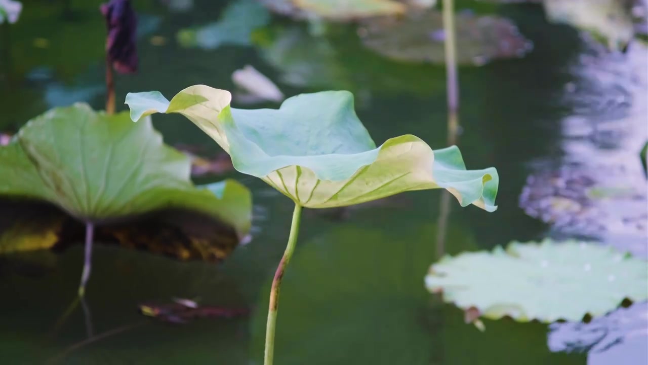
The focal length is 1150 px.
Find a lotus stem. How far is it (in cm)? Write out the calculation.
Position in the image: (277, 286)
Edges: (263, 363), (298, 205)
Size in pixels = √((298 − 263)² + (363 − 205)²) = 162 px
Actual size ≈ 17.5 cm
Distance = focal length × actual size / size in pixels = 1150 × 17.5 / 162 = 124.2 cm
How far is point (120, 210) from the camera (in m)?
1.700
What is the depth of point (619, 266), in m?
1.787
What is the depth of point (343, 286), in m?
1.810
